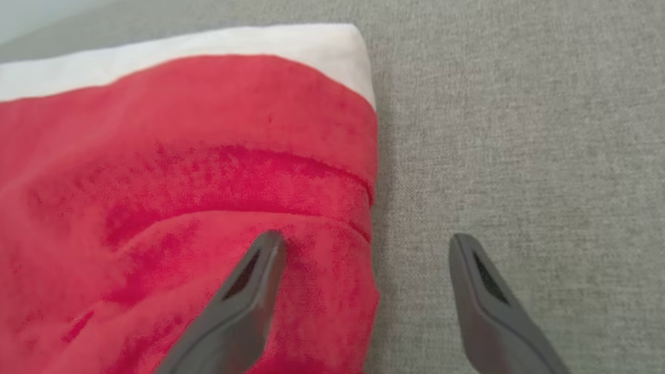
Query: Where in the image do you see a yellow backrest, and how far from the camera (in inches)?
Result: The camera can't see the yellow backrest from here.
Query: Tell me if the spot at column 507, row 347 is farther away than the spot at column 424, row 1. (Y/N)
Result: N
Query: Tell me the distance from the camera to the red cloth at pixel column 133, row 237.
Result: 4.9 inches
